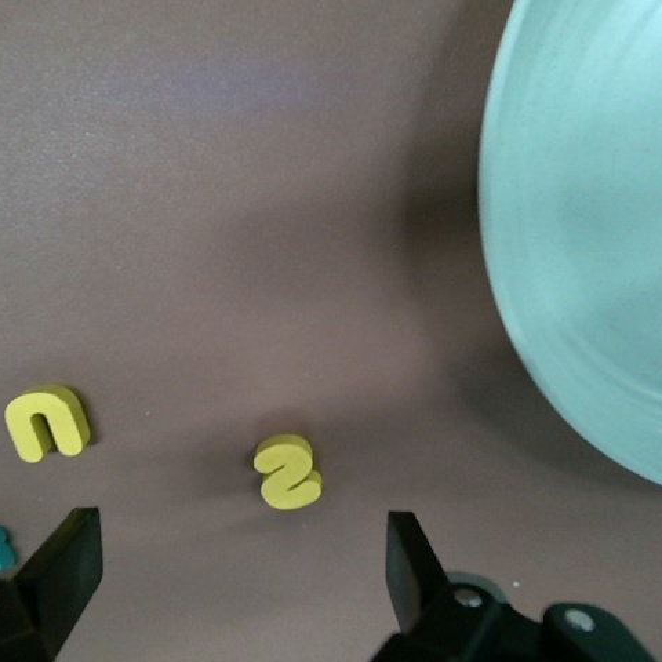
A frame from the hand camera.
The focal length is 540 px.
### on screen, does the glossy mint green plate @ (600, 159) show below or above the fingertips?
above

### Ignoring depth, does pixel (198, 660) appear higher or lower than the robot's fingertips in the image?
lower

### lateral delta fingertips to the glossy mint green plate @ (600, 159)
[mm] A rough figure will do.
99 mm to the right

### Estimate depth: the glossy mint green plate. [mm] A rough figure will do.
146 mm

